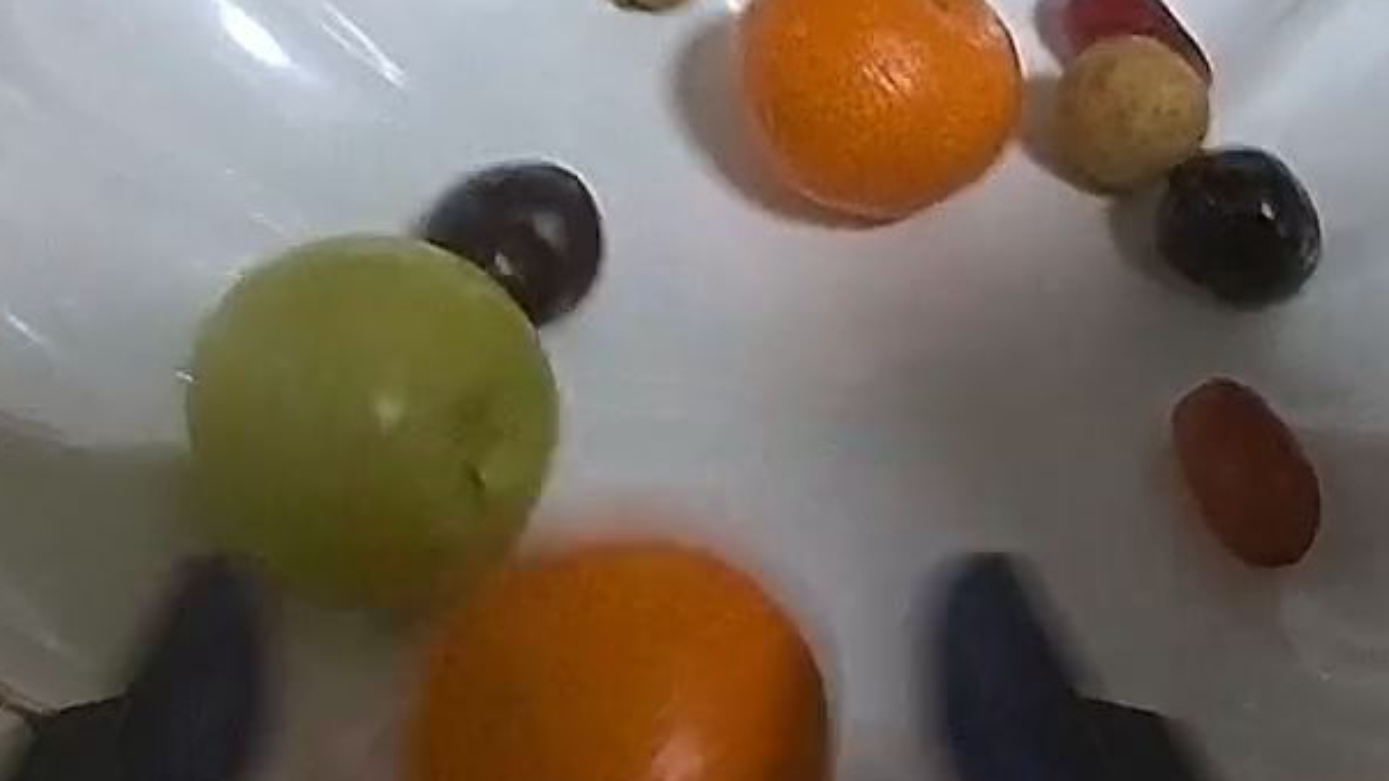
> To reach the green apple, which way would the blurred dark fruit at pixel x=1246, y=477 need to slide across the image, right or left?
Left.
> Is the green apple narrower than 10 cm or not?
Yes.
